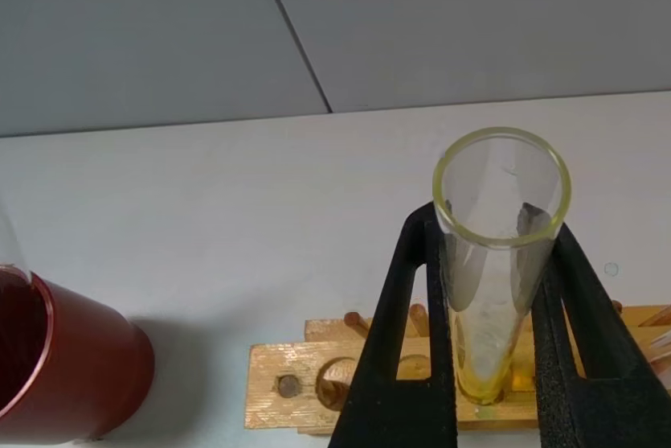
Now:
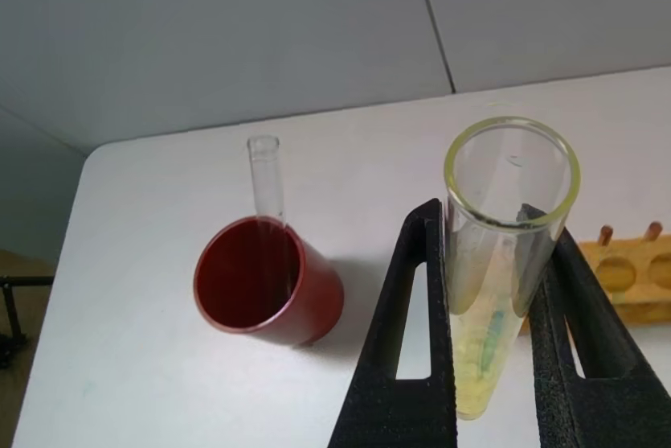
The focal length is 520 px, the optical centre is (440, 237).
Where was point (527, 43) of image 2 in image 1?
[413, 54]
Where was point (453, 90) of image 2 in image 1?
[329, 109]
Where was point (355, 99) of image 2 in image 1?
[208, 112]
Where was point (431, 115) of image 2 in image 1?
[302, 138]
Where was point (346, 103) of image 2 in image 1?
[197, 117]
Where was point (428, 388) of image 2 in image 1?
on the gripper
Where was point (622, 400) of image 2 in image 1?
on the gripper
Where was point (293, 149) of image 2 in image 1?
[126, 170]
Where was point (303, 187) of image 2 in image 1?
[129, 220]
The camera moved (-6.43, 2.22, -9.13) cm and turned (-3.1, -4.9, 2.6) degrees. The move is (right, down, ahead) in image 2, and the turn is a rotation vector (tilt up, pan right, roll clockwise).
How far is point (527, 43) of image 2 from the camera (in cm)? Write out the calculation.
In image 1: (413, 54)
Lens distortion: small
Without the rotation = (413, 54) rotated by (3.1, 4.9, -2.6) degrees = (448, 22)
Disparity in x = 448 - 527 = -79 px
Pixels from centre = 448 - 440 = 8 px
Depth = (focal length * move right - pixels from centre * move ahead) / disparity = (520 * (-6.43) - 8 * (-9.13)) / (-79) = (-3343.6 - (-73.04)) / (-79) = -3270.56 / (-79) = 41.4 cm
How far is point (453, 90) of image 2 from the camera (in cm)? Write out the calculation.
In image 1: (329, 109)
Lens distortion: small
Without the rotation = (329, 109) rotated by (3.1, 4.9, -2.6) degrees = (367, 85)
Disparity in x = 367 - 453 = -86 px
Pixels from centre = 367 - 440 = -73 px
Depth = (focal length * move right - pixels from centre * move ahead) / disparity = (520 * (-6.43) - (-73) * (-9.13)) / (-86) = (-3343.6 - 666.49) / (-86) = -4010.09 / (-86) = 46.6 cm
